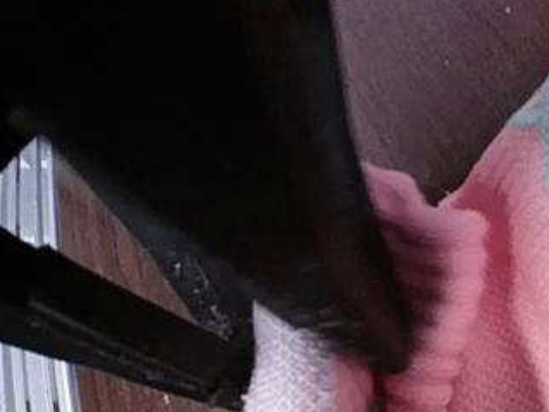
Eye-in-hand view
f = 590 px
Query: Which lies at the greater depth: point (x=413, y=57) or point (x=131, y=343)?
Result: Point (x=413, y=57)
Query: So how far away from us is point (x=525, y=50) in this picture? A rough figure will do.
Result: 11 centimetres
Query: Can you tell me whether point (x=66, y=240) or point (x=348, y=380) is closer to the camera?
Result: Point (x=348, y=380)
